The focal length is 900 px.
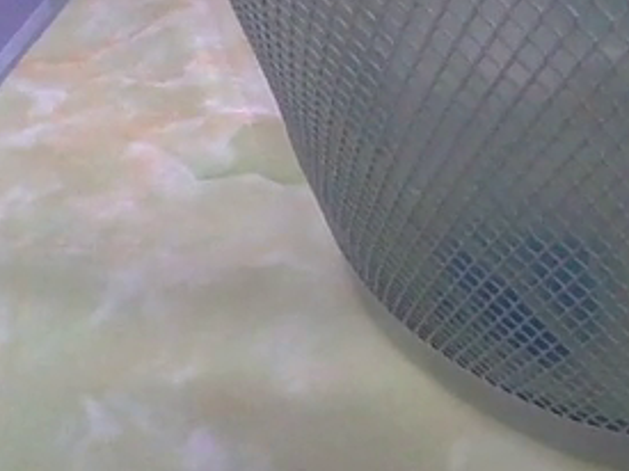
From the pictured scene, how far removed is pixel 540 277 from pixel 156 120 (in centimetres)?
18.2

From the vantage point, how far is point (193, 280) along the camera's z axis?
0.239 metres

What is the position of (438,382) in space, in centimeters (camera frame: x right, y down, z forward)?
(2.7, 3.2, 19.7)

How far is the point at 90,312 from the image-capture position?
24.1cm

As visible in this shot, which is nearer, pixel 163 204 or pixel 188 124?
pixel 163 204

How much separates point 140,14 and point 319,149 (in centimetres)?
20.2

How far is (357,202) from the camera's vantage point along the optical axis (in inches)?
6.30

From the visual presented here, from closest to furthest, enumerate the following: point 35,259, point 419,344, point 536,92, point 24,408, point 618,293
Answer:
point 536,92 → point 618,293 → point 419,344 → point 24,408 → point 35,259

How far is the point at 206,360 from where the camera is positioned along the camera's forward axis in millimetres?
220

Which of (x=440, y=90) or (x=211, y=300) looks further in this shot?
(x=211, y=300)

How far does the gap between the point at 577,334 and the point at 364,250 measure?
0.050m

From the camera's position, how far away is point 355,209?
16.4 cm

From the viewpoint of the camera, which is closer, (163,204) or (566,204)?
(566,204)

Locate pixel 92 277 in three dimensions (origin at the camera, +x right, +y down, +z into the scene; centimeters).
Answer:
(-5.8, 1.1, 25.0)

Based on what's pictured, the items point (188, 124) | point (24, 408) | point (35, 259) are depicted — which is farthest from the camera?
point (188, 124)

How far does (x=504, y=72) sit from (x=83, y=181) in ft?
0.638

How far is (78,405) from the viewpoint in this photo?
0.221 m

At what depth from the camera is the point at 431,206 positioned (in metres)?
0.141

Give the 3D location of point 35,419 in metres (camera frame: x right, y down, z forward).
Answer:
(-0.064, 0.043, 0.222)

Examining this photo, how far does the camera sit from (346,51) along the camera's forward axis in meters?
0.127

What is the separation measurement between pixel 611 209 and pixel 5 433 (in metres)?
0.161

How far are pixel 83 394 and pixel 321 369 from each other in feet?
0.189

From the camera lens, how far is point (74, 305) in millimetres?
245
